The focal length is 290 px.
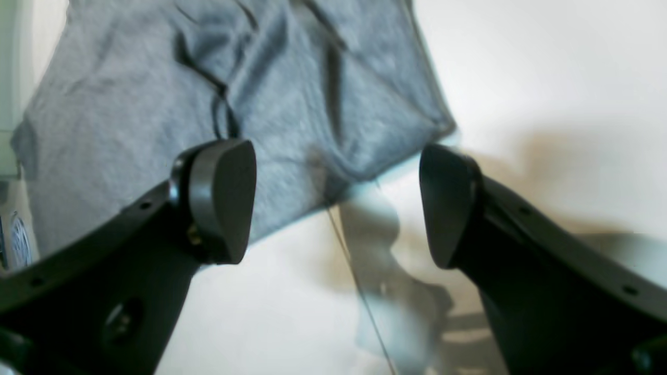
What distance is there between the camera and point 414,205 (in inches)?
5.90

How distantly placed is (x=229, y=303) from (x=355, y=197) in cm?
14.6

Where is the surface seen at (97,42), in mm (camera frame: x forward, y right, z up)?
(323, -270, 167)

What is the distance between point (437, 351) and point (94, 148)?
41.3 cm

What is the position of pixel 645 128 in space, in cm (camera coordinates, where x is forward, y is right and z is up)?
(10.3, 11.5, 2.2)

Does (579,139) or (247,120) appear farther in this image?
(247,120)

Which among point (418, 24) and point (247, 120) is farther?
point (247, 120)

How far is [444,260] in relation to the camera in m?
0.084

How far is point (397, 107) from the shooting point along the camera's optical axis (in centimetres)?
14.9

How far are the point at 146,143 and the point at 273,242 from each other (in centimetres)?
17.6

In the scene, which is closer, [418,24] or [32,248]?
[418,24]

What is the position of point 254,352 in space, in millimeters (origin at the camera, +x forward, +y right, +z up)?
(220, -61, -127)

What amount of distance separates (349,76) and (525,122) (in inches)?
3.57

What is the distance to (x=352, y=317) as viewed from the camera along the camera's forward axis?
17.3 cm

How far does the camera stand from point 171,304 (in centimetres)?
7.2

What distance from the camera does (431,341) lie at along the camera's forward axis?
0.148 meters

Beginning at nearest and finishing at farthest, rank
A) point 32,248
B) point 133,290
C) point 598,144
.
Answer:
1. point 133,290
2. point 598,144
3. point 32,248

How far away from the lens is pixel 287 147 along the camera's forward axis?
0.187 meters

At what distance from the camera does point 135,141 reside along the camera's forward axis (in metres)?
0.285

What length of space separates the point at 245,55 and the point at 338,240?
0.479ft

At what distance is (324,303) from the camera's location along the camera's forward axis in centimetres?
18.3

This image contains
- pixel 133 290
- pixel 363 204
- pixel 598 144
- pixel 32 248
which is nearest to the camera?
pixel 133 290

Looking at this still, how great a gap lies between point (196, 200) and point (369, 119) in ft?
0.359
